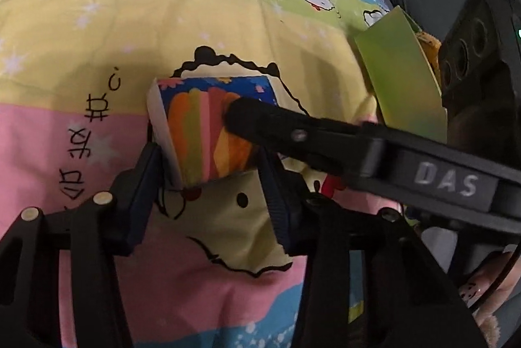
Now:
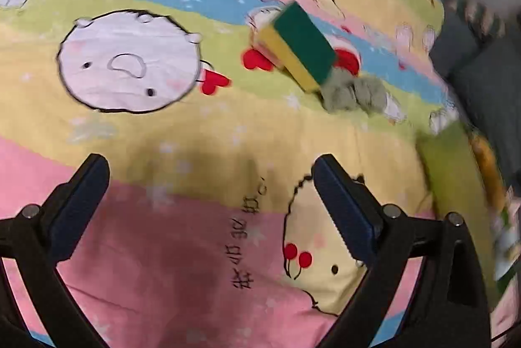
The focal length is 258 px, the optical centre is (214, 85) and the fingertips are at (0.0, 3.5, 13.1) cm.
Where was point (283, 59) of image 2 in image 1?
out of view
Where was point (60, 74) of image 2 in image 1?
out of view
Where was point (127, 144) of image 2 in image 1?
out of view
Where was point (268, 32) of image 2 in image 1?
out of view
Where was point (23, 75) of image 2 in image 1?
out of view
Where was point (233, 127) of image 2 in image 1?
[82, 6]
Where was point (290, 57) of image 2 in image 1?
out of view
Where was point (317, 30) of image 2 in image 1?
out of view
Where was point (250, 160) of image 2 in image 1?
[99, 45]
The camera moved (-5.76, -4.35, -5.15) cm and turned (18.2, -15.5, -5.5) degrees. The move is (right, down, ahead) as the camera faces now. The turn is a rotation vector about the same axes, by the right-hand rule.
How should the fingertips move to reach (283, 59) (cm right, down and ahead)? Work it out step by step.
Match in image 1: out of view, so can't triangulate
Depth by eye ≈ 27.4 cm
Right of the camera ≈ 7.6 cm
Down from the camera ≈ -2.8 cm
Offset = (right, down, depth) - fingertips = (7.6, -2.8, 27.4) - (0.0, 3.5, 13.1) = (7.6, -6.3, 14.3) cm
If I closed now, would that point be between the fingertips? no
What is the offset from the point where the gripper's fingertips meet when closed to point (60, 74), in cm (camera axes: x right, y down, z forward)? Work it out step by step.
Match in image 1: out of view, so can't triangulate
Depth by eye ≈ 20.3 cm
Right of the camera ≈ -13.9 cm
Down from the camera ≈ -1.0 cm
Offset = (right, down, depth) - fingertips = (-13.9, -1.0, 20.3) - (0.0, 3.5, 13.1) = (-13.9, -4.5, 7.2) cm
If I closed now, would that point be between the fingertips? no
